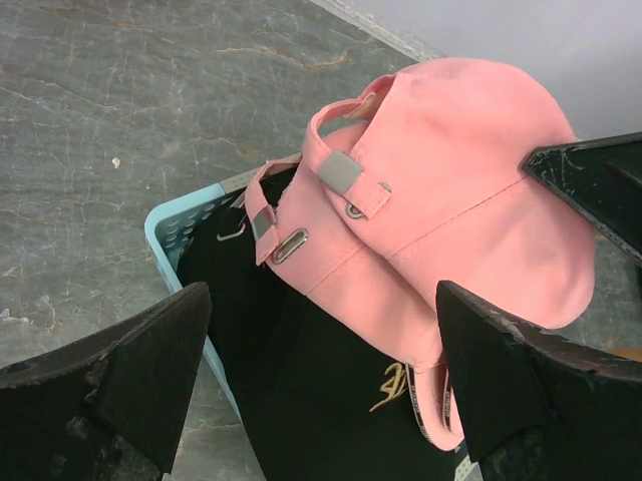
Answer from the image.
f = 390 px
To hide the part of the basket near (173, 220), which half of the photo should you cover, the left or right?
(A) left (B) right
(A) left
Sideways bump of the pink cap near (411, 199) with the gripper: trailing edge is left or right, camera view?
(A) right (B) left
(B) left
